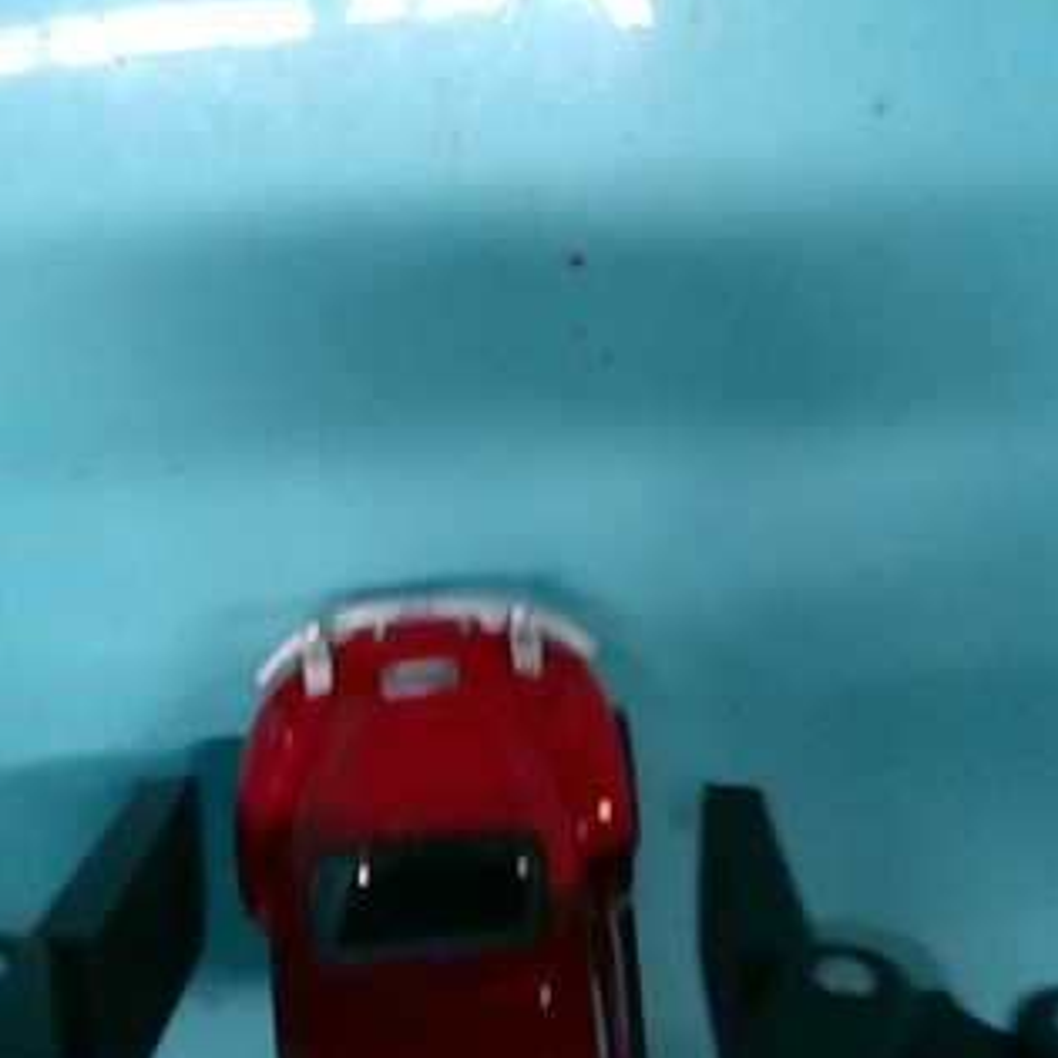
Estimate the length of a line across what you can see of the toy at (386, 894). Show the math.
Actual span ≈ 4.1 cm
Edge pixels: (247, 900), (630, 884)
Apparent span = sqrt((630 - 247)^2 + (900 - 884)^2) = 383 px
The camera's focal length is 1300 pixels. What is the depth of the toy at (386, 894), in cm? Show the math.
Distance from the camera = focal length * actual span / apparent span = 1300 * 4.1 / 383 = 13.9 cm
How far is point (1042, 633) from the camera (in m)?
0.17
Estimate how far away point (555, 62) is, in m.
0.15
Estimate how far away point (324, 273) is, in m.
0.16
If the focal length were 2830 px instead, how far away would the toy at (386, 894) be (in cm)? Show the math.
Distance from the camera = focal length * actual span / apparent span = 2830 * 4.1 / 383 = 30.3 cm
